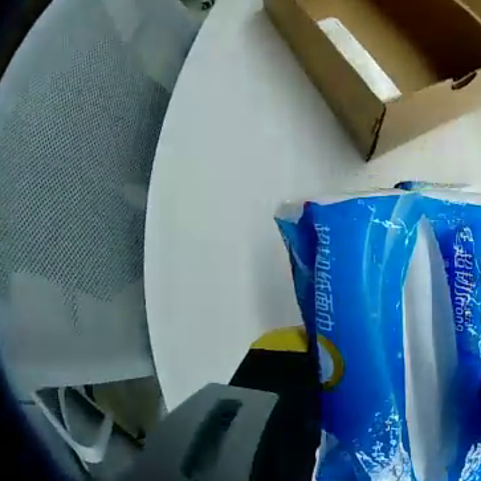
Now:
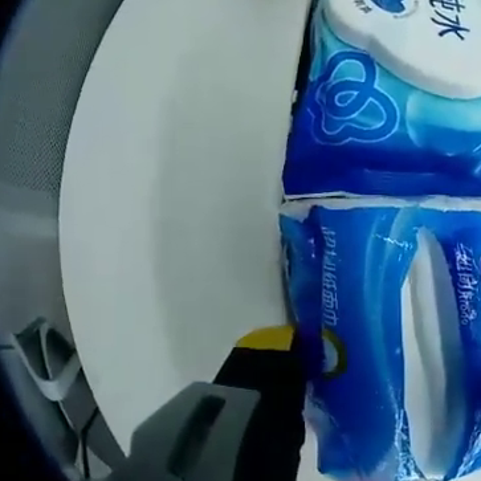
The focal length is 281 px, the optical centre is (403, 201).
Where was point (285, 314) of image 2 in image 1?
hidden
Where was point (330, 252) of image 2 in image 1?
moved
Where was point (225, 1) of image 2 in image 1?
[292, 191]
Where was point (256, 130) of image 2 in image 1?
hidden
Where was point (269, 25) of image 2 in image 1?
hidden
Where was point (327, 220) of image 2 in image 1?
moved
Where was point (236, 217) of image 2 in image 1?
hidden
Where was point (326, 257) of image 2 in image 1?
moved
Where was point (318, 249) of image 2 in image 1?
moved
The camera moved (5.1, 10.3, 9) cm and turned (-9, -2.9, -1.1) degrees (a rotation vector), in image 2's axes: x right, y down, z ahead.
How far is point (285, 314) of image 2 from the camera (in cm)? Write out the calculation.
Match in image 1: hidden, so can't triangulate
Estimated depth ≈ 12.5 cm
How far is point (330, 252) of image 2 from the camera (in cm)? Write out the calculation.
Match in image 1: it moved, so can't triangulate
Estimated depth ≈ 7.7 cm
